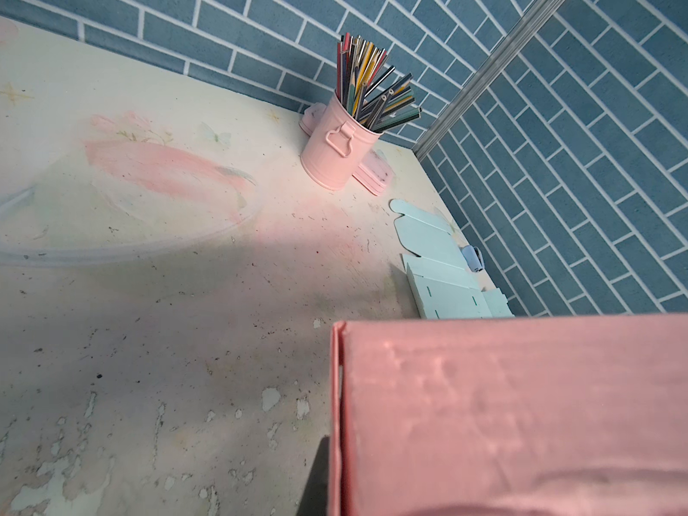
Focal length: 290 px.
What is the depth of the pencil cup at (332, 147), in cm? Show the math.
Real span ≈ 11.3 cm
Edge pixels: (312, 178), (353, 118)
Span in pixels = √((353 - 312)² + (178 - 118)²) = 73 px
Distance = focal length × real span / span in pixels = 290 × 11.3 / 73 = 44.9 cm
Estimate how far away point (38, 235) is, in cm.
24.2
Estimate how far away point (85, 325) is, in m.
0.231
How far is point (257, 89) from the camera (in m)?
0.537
